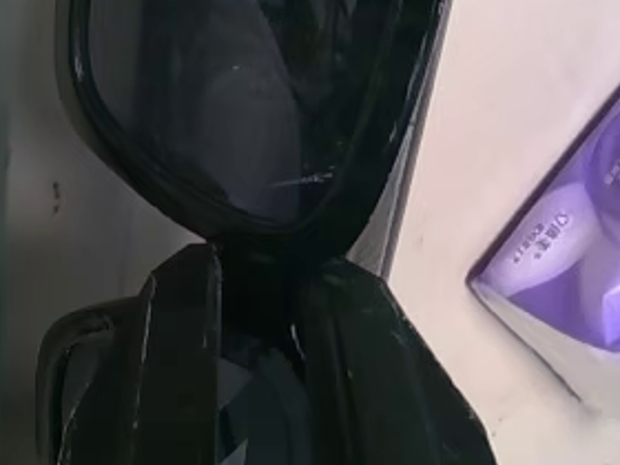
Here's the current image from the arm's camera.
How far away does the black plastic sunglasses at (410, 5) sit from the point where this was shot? 109 millimeters
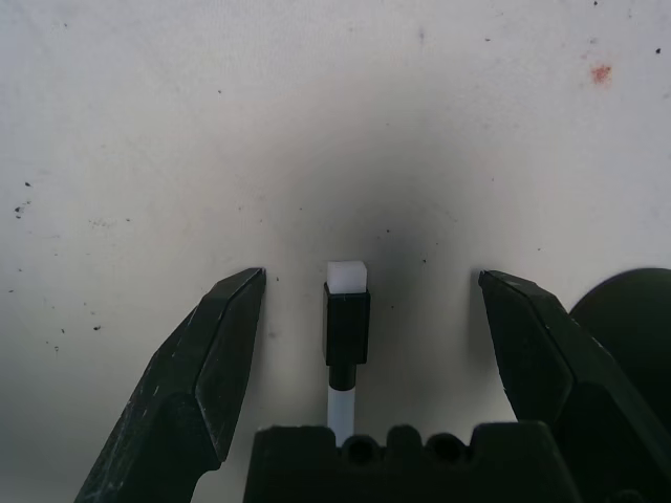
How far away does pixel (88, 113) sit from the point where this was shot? 101 millimeters
